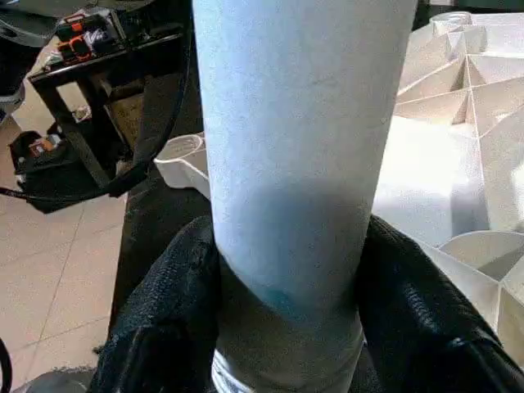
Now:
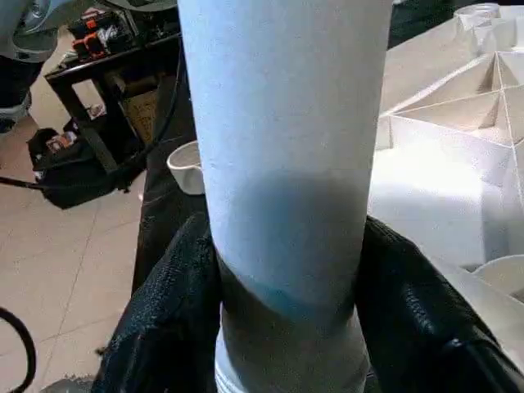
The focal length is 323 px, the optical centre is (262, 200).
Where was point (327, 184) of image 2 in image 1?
moved
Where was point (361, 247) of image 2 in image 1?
on the gripper
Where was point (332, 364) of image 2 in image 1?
on the gripper
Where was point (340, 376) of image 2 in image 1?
on the gripper
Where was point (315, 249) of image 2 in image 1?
on the gripper
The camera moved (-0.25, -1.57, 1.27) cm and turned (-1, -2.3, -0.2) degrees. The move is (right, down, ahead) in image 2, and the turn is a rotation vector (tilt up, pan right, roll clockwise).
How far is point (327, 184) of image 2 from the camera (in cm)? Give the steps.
In image 1: it moved, so can't triangulate
Estimated depth ≈ 6.7 cm
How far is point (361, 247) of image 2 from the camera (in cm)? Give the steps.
In image 1: it moves with the camera, so can't triangulate
Estimated depth ≈ 8.5 cm
